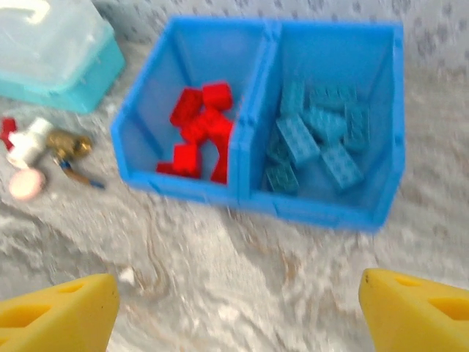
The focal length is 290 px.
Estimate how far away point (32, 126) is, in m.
0.451
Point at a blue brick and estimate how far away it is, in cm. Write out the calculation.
Position in the image: (303, 149)
Edge pixels: (286, 144), (309, 133)
Size in pixels = √((309 − 286)² + (144 − 133)²) = 25 px
Real size ≈ 3.2 cm
Depth = focal length × real size ÷ size in pixels = 290 × 3.2 ÷ 25 = 37.1 cm
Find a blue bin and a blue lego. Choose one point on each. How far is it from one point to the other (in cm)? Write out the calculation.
Blue bin: at (308, 45), depth ≈ 38.0 cm
Blue lego: at (282, 180), depth ≈ 36.2 cm
Difference in the image plane ≈ 18.3 cm
Depth difference = 38.0 − 36.2 = 1.8 cm
Total distance = √(difference in the image plane² + depth difference²) = √(18.3² + 1.8²) = 18.4 cm
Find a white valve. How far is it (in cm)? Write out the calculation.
Position in the image: (28, 142)
Edge pixels: (15, 165), (39, 117)
Size in pixels = √((39 − 15)² + (165 − 117)²) = 54 px
Real size ≈ 8.6 cm
Depth = focal length × real size ÷ size in pixels = 290 × 8.6 ÷ 54 = 46.2 cm
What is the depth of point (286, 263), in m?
0.335
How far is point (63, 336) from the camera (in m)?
0.067
